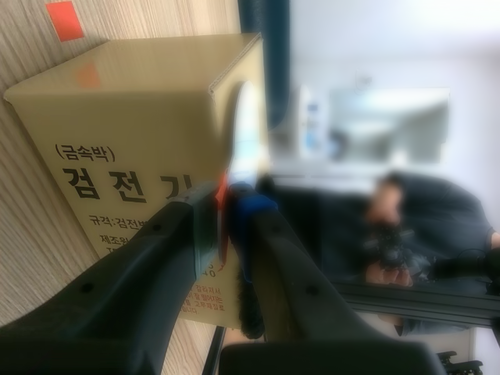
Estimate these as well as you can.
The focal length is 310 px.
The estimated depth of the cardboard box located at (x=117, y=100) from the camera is 122 mm.
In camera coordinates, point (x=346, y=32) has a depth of 2202 mm.
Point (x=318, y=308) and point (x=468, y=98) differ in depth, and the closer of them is point (x=318, y=308).
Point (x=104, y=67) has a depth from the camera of 150 mm.
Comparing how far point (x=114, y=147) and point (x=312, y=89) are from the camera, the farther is point (x=312, y=89).
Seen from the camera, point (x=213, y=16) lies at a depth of 387 mm.
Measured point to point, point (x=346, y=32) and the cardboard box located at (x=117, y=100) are 2455 mm apart.
